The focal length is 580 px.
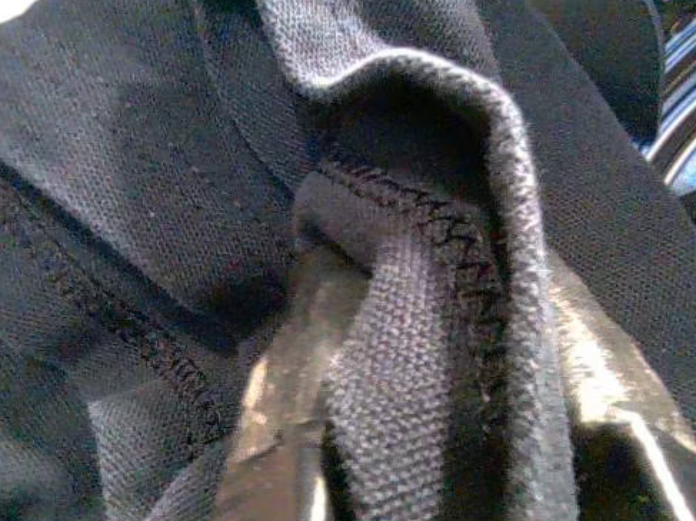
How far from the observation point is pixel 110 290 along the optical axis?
0.300 ft

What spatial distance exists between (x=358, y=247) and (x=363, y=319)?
0.014 meters

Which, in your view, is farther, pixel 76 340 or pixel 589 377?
pixel 76 340

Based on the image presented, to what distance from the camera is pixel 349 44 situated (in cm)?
8.3

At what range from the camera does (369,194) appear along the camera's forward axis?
72 millimetres

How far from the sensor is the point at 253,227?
9.1 cm

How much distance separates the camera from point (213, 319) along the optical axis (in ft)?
0.305

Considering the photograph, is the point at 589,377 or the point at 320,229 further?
the point at 320,229

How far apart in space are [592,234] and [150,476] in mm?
82

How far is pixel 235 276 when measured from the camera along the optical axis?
91mm

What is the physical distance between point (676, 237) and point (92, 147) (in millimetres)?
100

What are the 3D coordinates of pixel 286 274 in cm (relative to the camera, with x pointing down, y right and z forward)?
(0.2, -1.0, 9.2)

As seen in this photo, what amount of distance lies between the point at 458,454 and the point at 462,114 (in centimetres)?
3.8

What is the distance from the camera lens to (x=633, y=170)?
0.347ft

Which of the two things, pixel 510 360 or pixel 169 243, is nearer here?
pixel 510 360

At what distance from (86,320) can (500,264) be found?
0.218ft

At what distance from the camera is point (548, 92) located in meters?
0.105

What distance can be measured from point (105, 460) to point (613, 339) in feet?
0.240

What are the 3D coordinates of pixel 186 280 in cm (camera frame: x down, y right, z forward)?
(0.3, -2.5, 8.8)

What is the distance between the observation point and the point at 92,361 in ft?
0.303

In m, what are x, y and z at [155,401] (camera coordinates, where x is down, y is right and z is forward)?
(0.023, -0.031, 0.091)
